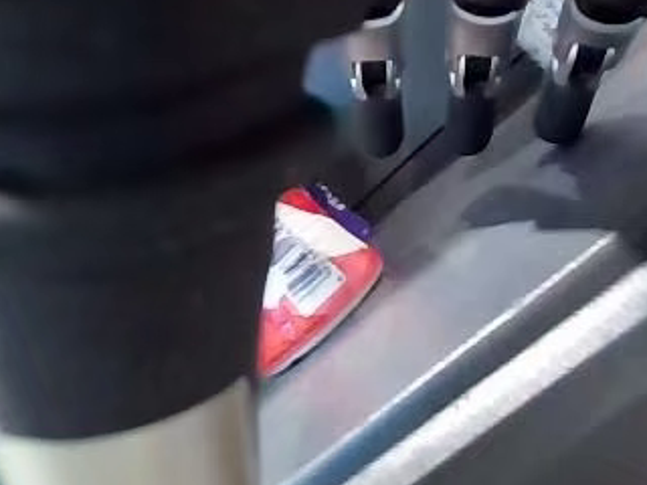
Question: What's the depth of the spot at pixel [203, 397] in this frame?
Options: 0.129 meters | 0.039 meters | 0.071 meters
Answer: 0.071 meters

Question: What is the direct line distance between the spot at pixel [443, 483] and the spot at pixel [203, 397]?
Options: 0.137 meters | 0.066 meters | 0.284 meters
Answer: 0.066 meters

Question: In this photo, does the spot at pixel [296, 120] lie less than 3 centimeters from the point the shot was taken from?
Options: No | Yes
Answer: No

